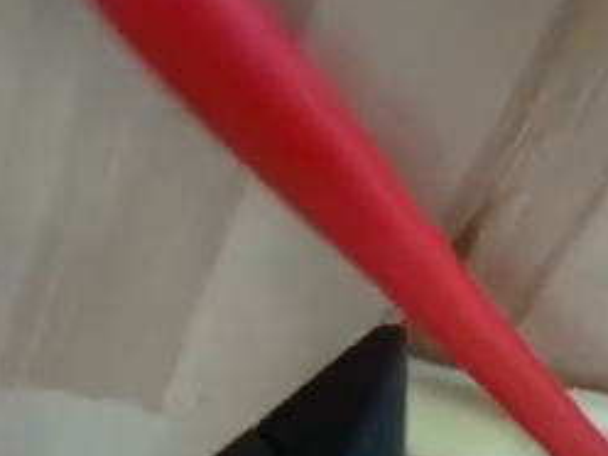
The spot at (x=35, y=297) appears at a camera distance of 15.0 cm.
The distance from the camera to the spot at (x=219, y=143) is 13.0 cm.
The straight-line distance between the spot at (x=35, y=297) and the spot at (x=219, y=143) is 4.7 cm.
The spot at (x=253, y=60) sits 11.0 cm from the camera.
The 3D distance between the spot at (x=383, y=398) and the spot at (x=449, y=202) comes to 5.9 cm.
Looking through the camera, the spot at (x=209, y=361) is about 15.9 cm away.
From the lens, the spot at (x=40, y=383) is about 16.3 cm away.
